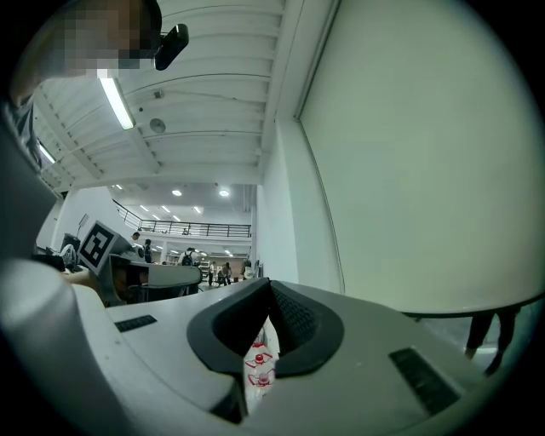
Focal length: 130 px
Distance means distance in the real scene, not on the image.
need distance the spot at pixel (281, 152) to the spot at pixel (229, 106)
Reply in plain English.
Going straight from the spot at pixel (281, 152) to the spot at pixel (229, 106) covers 98.2 centimeters.

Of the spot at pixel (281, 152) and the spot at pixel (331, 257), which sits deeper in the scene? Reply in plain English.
Of the spot at pixel (281, 152) and the spot at pixel (331, 257), the more remote from the camera is the spot at pixel (281, 152).

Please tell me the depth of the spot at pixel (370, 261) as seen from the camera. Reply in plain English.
The spot at pixel (370, 261) sits 38.0 centimeters from the camera.

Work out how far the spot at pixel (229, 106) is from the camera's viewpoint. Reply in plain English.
The spot at pixel (229, 106) lies at roughly 114.7 centimeters from the camera.

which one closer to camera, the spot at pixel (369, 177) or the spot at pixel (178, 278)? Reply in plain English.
Depth-wise, of the spot at pixel (369, 177) and the spot at pixel (178, 278), the nearer is the spot at pixel (178, 278).

